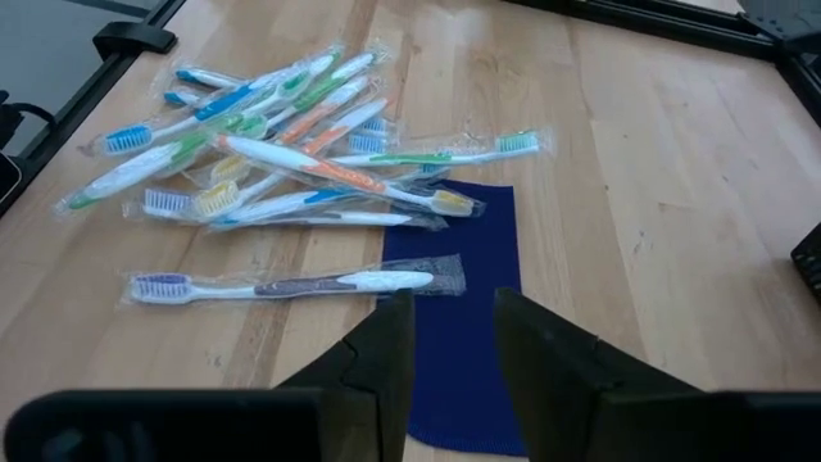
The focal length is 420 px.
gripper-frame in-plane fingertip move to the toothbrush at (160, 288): 6.0 inches left, 2.2 inches down.
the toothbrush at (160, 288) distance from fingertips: 7.7 inches.
